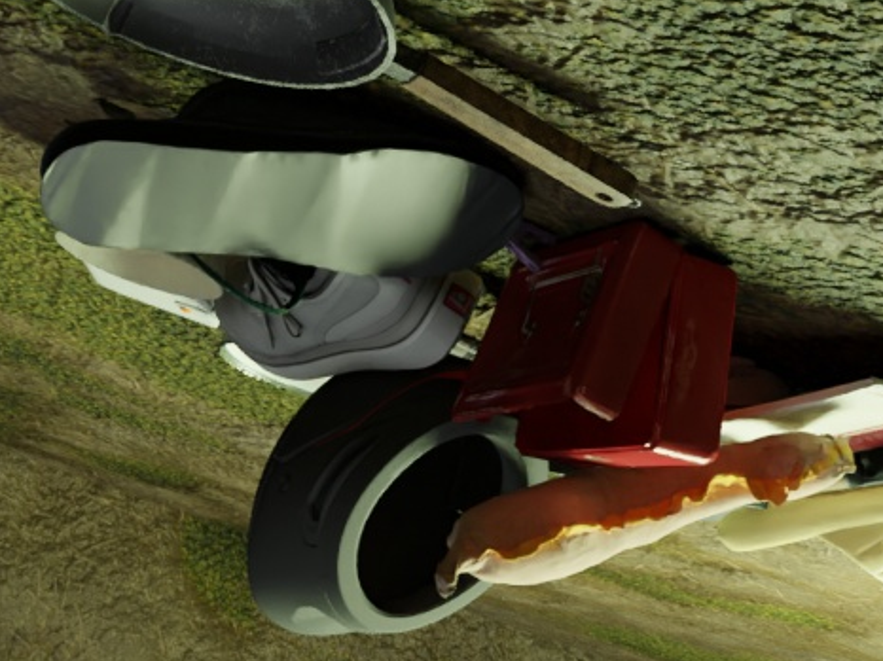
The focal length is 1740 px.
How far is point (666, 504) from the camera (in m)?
1.07
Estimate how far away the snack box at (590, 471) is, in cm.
124.6
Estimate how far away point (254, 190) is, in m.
0.92
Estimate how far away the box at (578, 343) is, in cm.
105.9
